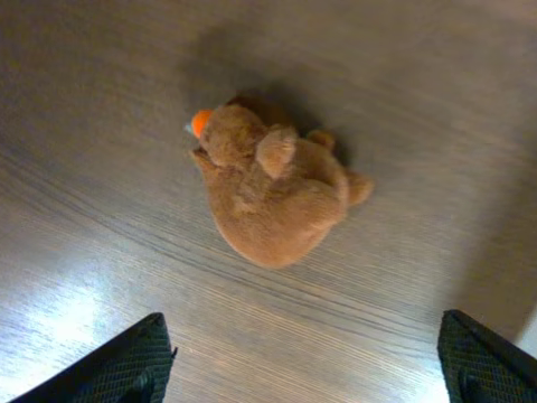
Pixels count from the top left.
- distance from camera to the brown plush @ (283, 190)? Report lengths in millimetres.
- The camera is 214 millimetres from the brown plush @ (283, 190).
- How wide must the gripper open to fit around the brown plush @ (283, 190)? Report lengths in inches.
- I'd say 4.2 inches.
